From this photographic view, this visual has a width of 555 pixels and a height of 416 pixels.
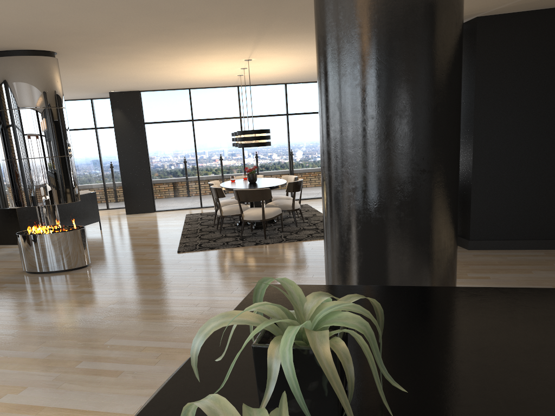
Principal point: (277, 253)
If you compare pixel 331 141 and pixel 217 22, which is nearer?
pixel 331 141

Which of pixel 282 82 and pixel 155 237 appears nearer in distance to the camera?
pixel 155 237

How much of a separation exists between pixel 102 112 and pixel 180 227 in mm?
4781

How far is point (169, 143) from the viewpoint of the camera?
11.1 metres

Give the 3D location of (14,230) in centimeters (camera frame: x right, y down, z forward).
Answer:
(-406, -36, 739)

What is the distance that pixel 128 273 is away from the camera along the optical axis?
604 centimetres

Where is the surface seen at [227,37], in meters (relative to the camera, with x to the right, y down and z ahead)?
(-0.60, -2.58, 5.70)

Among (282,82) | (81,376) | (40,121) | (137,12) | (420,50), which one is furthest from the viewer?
(282,82)

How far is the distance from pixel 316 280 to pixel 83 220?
5455 mm

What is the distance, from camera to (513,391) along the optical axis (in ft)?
2.93

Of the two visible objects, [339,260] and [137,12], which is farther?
[137,12]

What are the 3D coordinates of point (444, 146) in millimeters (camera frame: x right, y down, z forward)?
(869, -560, 2493)

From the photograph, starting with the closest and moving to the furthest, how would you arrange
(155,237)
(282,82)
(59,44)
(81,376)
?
(81,376) < (59,44) < (155,237) < (282,82)

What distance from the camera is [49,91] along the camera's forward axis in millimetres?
5843

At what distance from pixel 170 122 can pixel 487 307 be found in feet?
34.6

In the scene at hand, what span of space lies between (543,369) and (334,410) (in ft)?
1.54

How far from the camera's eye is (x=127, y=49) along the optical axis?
19.7 ft

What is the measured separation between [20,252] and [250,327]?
20.7ft

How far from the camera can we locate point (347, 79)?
7.56 feet

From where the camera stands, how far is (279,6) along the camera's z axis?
447 cm

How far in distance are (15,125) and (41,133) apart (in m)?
0.30

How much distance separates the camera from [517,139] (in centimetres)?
565

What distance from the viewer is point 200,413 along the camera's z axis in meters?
0.89
